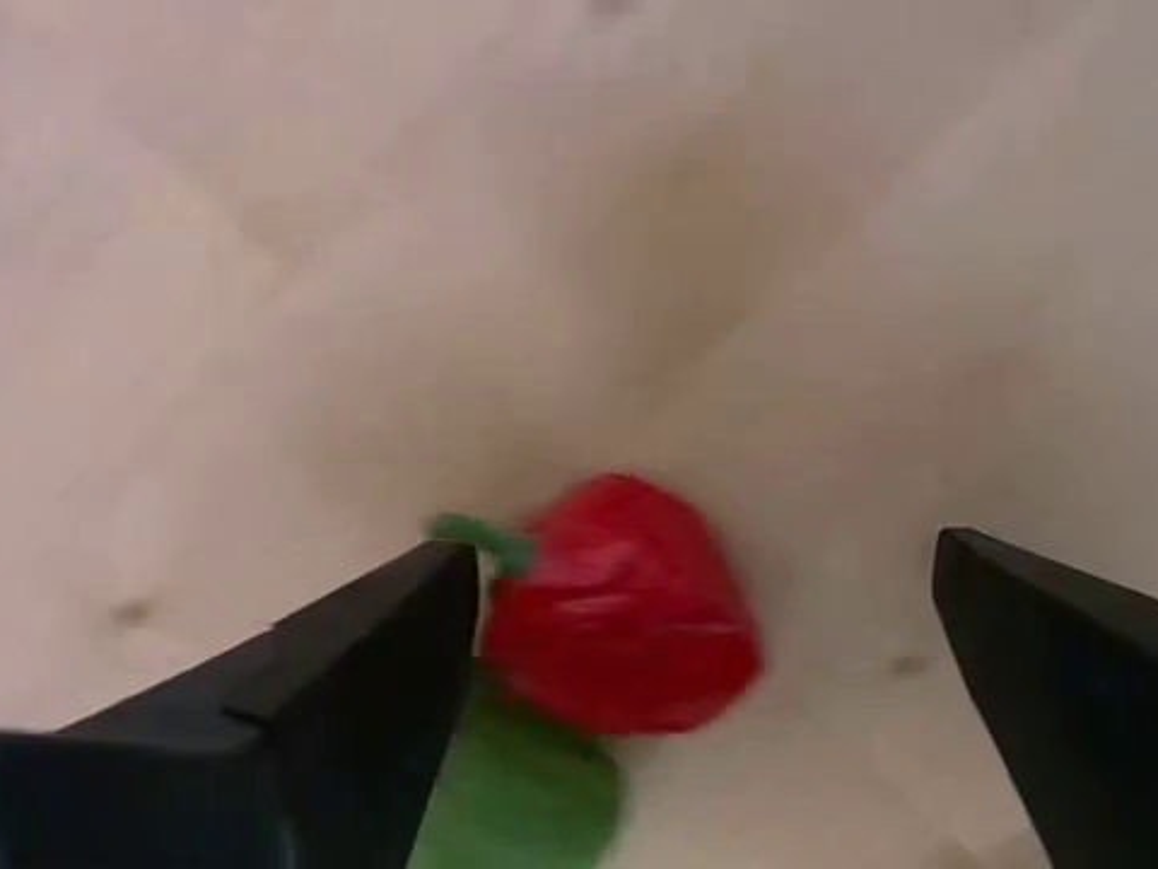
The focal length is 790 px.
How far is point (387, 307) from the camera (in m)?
0.10
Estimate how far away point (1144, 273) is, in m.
0.10
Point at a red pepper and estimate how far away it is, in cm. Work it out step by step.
Location: (621, 631)
Edges: (481, 656), (724, 562)
Size in pixels = sqrt((724 - 481)**2 + (656 - 562)**2) = 261 px
Physical size ~ 3.4 cm
Distance from the camera = focal length * physical size / size in pixels = 790 * 3.4 / 261 = 10.3 cm
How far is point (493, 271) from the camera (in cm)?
10.3
